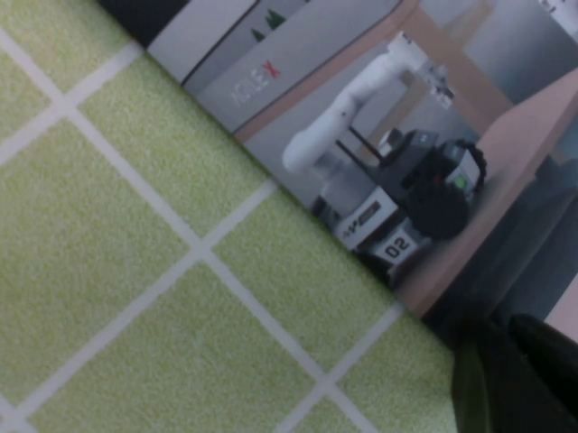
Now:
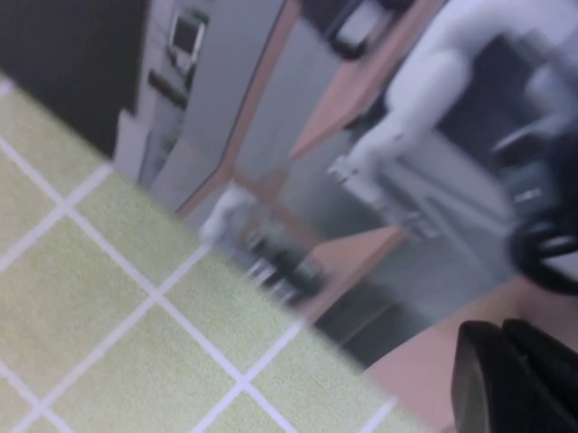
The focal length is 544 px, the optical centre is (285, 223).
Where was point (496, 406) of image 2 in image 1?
on the gripper
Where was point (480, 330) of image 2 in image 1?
on the gripper
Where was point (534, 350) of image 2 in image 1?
on the gripper
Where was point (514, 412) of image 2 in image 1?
on the gripper
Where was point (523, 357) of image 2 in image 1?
on the gripper
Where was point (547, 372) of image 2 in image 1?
on the gripper
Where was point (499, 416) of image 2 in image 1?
on the gripper
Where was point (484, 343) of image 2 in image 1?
on the gripper
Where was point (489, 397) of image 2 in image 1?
on the gripper
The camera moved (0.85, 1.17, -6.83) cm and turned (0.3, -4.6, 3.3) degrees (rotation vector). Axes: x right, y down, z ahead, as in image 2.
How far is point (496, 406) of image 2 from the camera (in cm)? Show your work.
Match in image 1: it moves with the camera, so can't triangulate
Depth ≈ 8.0 cm
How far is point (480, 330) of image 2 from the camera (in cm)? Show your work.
Match in image 1: it moves with the camera, so can't triangulate
Depth ≈ 10.5 cm
